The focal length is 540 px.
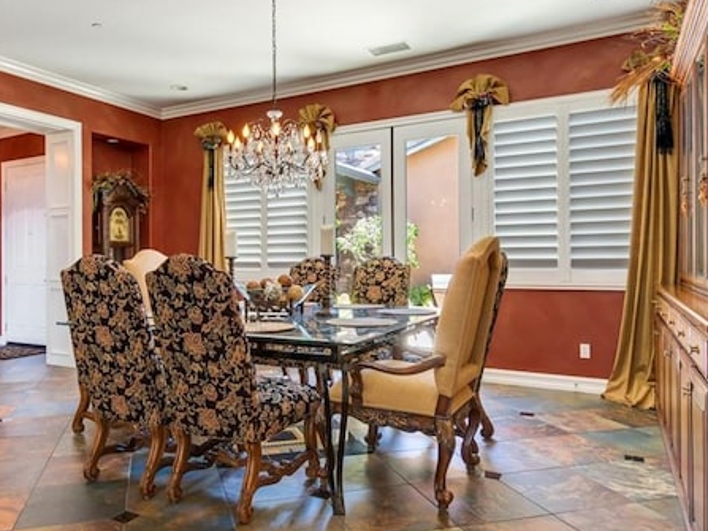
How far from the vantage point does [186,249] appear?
6.54 m

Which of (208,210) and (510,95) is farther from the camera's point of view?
(208,210)

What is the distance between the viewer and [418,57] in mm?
5150

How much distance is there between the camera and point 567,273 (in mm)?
4786

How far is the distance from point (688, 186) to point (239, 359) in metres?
3.10

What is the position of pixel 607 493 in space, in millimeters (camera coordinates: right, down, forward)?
(1189, 1085, 2681)

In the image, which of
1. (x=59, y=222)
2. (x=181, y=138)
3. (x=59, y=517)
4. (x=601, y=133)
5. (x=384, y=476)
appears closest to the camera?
(x=59, y=517)

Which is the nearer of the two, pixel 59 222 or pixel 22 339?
pixel 59 222

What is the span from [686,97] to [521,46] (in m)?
1.50

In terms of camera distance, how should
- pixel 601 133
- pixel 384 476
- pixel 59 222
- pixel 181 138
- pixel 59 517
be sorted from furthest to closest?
1. pixel 181 138
2. pixel 59 222
3. pixel 601 133
4. pixel 384 476
5. pixel 59 517

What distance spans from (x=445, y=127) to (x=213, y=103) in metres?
2.81

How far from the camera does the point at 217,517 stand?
2.29 m

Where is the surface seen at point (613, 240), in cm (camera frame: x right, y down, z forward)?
(208, -20, 464)

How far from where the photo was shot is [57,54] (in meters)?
4.66

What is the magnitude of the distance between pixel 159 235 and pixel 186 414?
188 inches

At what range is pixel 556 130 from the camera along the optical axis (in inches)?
188

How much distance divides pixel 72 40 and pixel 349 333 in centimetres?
370

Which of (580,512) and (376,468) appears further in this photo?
(376,468)

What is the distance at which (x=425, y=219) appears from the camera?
538 cm

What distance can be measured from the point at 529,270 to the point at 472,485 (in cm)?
261

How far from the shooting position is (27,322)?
675 centimetres

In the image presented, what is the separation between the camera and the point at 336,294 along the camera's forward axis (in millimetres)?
5387

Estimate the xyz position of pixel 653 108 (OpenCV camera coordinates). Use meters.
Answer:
(2.20, -1.16, 4.30)
